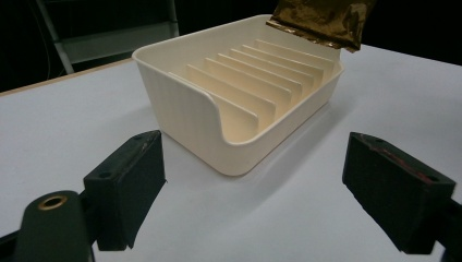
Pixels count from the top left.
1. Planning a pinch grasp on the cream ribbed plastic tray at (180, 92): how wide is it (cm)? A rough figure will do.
~24 centimeters.
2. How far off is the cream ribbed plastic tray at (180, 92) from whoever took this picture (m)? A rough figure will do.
~0.20 meters.
